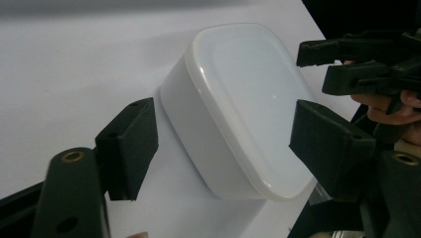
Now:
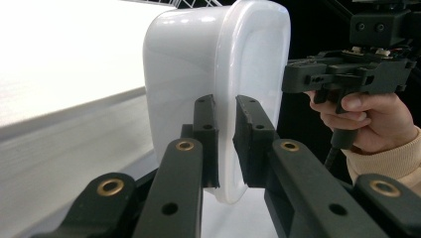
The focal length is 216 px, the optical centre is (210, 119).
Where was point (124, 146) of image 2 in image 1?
out of view
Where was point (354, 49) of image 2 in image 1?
moved
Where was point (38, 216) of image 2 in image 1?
out of view
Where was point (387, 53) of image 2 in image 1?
out of view
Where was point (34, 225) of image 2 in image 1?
out of view
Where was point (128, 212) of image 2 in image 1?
on the gripper
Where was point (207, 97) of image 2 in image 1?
moved
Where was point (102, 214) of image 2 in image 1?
on the gripper
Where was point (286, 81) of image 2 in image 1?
moved
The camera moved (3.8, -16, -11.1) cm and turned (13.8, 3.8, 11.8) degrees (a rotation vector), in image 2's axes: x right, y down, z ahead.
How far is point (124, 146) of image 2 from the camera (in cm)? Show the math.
In image 1: out of view, so can't triangulate
Depth by eye ≈ 37.0 cm
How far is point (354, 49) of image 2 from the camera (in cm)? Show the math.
In image 1: it moved, so can't triangulate
Depth by eye ≈ 24.3 cm
